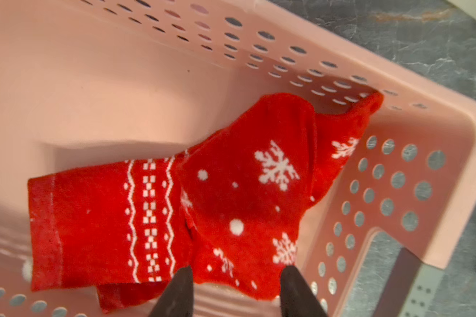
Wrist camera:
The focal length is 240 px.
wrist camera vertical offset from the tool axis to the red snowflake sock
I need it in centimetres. Up by 0.6 centimetres
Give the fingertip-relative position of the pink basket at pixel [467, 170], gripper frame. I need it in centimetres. Right by 9.7 centimetres / up by 3.3 centimetres / forward by 2.2 centimetres
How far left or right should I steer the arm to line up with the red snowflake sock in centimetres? Left by 0.6 centimetres
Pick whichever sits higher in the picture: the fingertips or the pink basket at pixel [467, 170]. The pink basket at pixel [467, 170]
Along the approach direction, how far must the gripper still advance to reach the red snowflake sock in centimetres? About 3.9 centimetres
